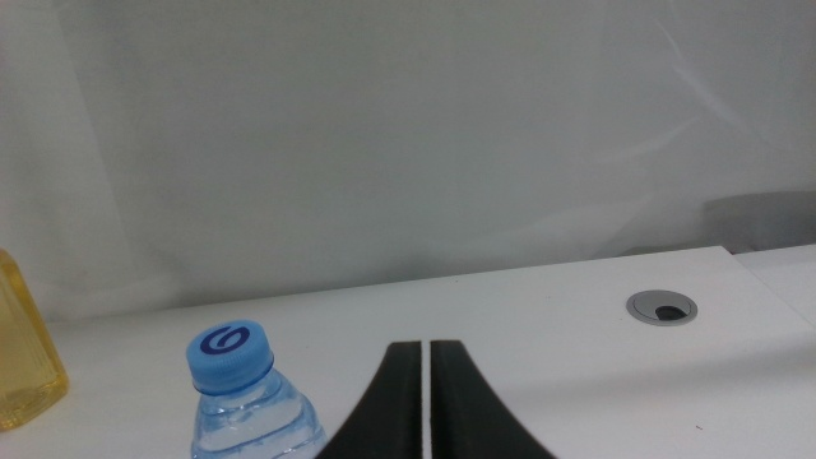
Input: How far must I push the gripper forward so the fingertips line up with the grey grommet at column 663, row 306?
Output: It's 0.341 meters.
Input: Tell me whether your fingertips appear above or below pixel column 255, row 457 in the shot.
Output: The fingertips appear above pixel column 255, row 457 in the shot.
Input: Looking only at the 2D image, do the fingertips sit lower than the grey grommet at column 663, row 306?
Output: Yes.
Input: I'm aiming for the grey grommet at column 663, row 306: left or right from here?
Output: Looks like right.
